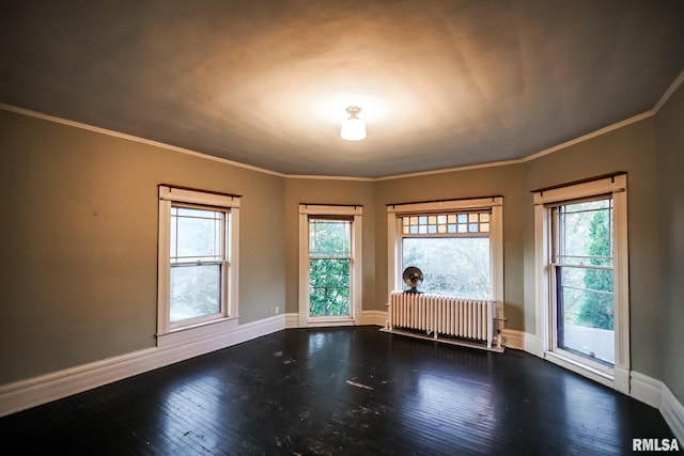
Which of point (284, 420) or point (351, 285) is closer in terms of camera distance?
point (284, 420)

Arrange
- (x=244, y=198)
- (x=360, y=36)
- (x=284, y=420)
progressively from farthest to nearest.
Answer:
(x=244, y=198) → (x=284, y=420) → (x=360, y=36)

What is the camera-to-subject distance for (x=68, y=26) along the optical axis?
5.52ft

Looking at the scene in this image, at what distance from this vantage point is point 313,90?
2402 mm

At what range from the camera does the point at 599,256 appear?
3.39 meters

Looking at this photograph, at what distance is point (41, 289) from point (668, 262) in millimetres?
5326

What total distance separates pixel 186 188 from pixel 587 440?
14.6ft

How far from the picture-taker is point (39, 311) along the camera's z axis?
286cm

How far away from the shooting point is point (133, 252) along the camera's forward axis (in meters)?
3.50

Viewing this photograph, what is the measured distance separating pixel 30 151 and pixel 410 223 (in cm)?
467

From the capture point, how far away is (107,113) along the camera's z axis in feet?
9.41

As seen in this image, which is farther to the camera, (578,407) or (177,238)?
(177,238)

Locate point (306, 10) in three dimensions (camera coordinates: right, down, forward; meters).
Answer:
(-0.17, -1.05, 1.56)

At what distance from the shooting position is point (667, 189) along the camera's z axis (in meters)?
2.62

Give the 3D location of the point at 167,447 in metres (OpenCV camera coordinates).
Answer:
(-1.21, 1.52, 2.24)

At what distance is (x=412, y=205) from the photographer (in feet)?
17.2

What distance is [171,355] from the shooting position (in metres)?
3.80

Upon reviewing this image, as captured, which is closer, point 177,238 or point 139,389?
point 139,389

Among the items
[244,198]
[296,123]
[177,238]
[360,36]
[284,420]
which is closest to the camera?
[360,36]

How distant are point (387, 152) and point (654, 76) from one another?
2.42 meters

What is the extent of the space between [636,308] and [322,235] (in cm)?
400

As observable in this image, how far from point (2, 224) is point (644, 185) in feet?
18.2

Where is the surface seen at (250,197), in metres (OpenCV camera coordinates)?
(-1.36, -0.46, 4.82)
